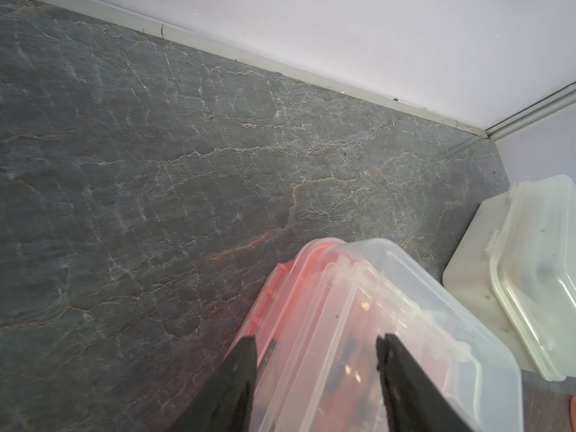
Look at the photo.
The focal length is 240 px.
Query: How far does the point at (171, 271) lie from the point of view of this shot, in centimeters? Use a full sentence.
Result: Seen from the camera, the point at (171, 271) lies at a depth of 18.7 centimeters.
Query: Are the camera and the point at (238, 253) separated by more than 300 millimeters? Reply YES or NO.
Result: NO.
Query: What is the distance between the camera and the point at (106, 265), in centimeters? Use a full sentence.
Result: Looking through the camera, the point at (106, 265) is about 17.3 centimeters away.
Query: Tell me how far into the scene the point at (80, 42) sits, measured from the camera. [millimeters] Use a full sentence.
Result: The z-distance from the camera to the point at (80, 42) is 202 millimeters.
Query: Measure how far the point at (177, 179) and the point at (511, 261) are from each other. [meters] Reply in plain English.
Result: Straight-line distance, the point at (177, 179) to the point at (511, 261): 0.357 meters.
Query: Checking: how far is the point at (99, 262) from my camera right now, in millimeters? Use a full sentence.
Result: The z-distance from the camera to the point at (99, 262) is 172 millimeters.
